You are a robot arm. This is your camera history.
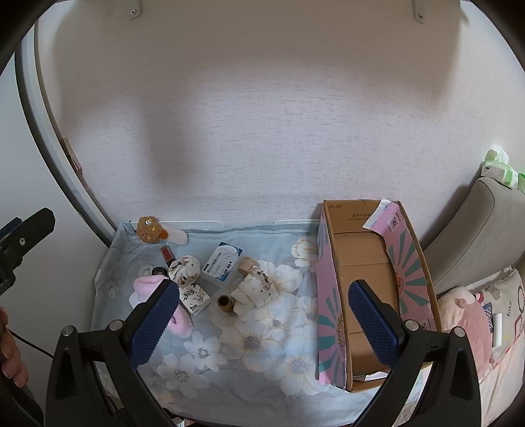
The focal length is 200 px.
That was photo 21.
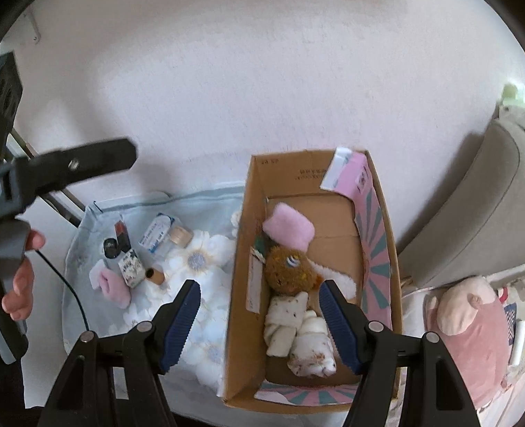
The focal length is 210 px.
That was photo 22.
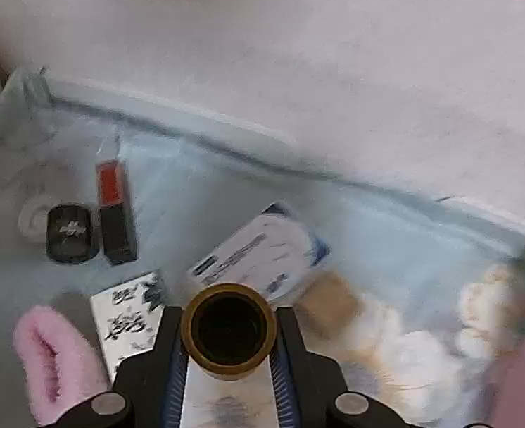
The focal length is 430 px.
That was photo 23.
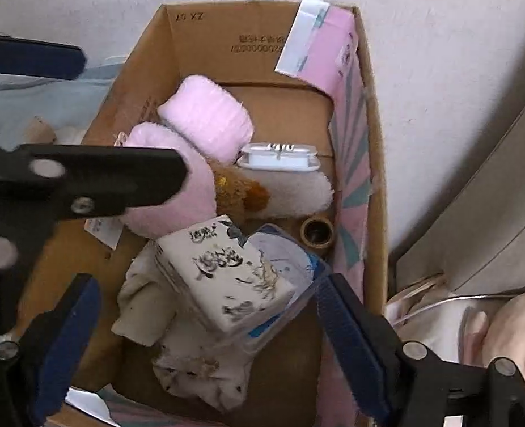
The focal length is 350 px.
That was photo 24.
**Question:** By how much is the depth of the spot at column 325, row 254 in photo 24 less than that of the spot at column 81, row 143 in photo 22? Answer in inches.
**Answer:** 1.7 inches

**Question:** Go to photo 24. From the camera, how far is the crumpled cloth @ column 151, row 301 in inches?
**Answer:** Approximately 7.2 inches

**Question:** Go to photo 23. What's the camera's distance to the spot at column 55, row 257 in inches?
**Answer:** Approximately 11.0 inches

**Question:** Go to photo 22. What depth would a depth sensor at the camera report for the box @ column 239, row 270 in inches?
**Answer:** Approximately 8.1 inches

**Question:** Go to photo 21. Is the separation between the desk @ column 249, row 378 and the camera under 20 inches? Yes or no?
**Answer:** Yes

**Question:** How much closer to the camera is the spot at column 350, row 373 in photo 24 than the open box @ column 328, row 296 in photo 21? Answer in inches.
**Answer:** 7.5 inches

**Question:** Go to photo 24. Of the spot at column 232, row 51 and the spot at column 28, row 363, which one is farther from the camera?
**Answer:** The spot at column 232, row 51

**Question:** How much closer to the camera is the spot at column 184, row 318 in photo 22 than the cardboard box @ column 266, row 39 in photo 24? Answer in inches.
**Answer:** 6.5 inches

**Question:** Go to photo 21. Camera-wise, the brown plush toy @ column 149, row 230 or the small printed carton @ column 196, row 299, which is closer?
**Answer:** The small printed carton

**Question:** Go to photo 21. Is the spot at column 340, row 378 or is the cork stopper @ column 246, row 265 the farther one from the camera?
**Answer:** The cork stopper @ column 246, row 265

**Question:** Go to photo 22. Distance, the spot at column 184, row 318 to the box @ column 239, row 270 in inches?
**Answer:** Approximately 4.8 inches

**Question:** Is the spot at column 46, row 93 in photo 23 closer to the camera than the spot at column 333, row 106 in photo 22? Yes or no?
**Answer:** No

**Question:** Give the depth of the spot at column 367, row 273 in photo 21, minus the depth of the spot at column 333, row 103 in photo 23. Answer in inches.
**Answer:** 3.2 inches

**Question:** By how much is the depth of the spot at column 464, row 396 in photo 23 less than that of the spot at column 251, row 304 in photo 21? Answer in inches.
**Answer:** 4.1 inches

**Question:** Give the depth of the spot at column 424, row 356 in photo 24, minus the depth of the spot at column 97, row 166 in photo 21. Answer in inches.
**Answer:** -9.4 inches

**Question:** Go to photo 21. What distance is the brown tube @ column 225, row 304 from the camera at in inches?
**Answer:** Approximately 13.1 inches

